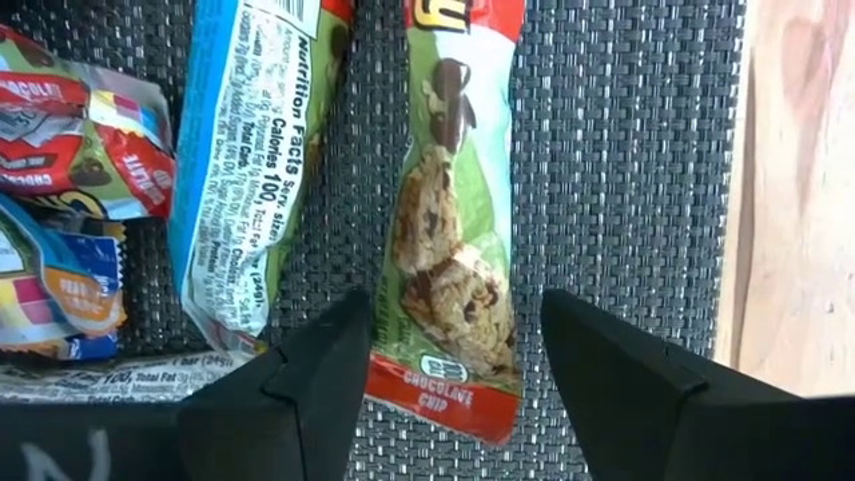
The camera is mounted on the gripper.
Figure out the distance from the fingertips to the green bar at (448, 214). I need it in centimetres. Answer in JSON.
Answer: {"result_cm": 3.2}
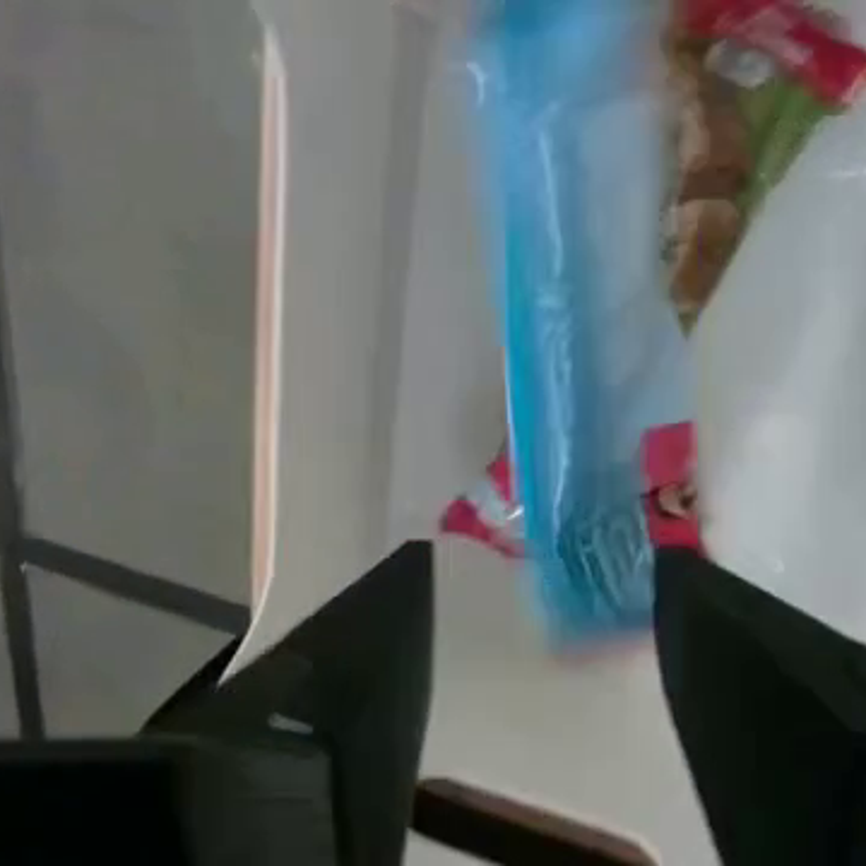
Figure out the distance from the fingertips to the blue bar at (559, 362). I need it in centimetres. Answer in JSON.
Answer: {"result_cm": 4.5}
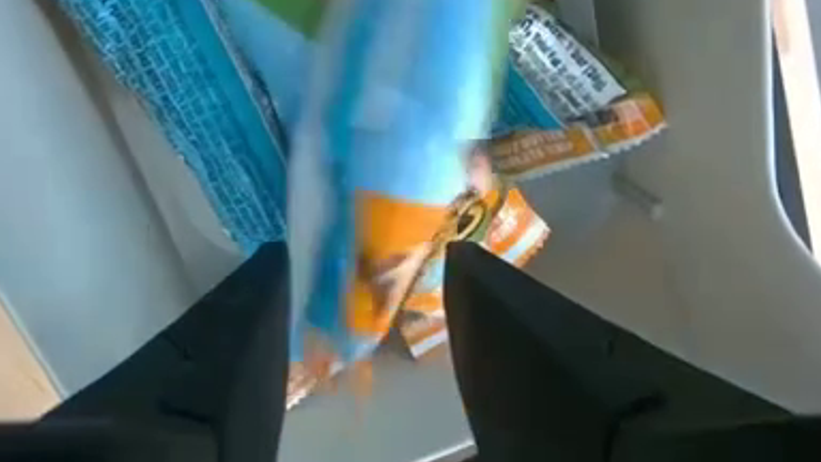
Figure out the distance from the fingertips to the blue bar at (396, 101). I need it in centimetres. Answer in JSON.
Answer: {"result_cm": 2.9}
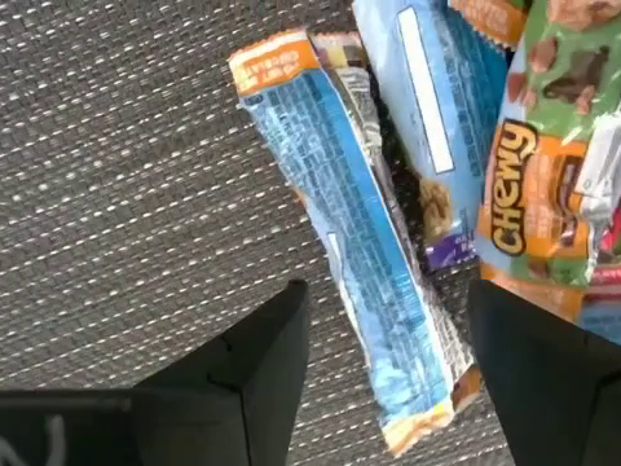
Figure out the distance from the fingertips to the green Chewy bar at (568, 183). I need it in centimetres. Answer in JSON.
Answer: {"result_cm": 5.1}
